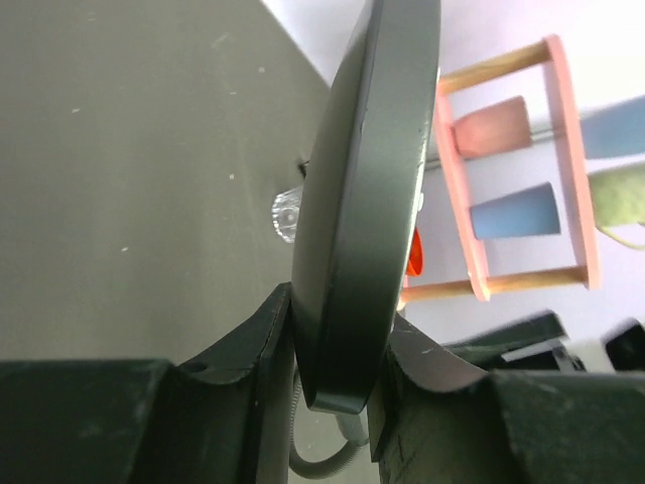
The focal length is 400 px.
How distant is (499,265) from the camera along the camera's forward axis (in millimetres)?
879

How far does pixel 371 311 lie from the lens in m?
0.074

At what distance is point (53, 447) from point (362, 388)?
61mm

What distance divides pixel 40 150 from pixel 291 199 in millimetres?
275

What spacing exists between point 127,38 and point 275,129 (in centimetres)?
22.4

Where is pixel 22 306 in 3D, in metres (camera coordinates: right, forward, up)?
(-0.183, 0.234, -0.038)

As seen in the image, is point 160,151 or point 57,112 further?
point 160,151

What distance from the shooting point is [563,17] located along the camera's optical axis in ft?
2.128

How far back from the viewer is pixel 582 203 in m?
0.545

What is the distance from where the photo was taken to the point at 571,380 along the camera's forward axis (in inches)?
1.30

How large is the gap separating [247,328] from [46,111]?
0.880ft

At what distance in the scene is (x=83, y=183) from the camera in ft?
0.921

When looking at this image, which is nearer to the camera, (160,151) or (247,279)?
(160,151)

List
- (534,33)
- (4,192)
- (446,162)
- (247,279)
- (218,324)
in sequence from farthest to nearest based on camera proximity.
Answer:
1. (534,33)
2. (446,162)
3. (247,279)
4. (218,324)
5. (4,192)

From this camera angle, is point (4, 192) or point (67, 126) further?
point (67, 126)

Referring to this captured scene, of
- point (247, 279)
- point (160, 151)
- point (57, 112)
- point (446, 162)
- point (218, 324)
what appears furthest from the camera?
point (446, 162)

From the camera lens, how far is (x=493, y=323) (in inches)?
33.43

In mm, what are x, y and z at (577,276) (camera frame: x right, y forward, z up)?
(406, 633, -55)

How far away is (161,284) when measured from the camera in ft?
1.069

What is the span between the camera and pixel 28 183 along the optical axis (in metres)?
0.249

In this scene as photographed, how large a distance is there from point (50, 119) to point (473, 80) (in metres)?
0.559

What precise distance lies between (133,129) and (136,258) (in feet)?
0.359

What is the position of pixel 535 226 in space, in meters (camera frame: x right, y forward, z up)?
(0.334, 0.629, 0.026)
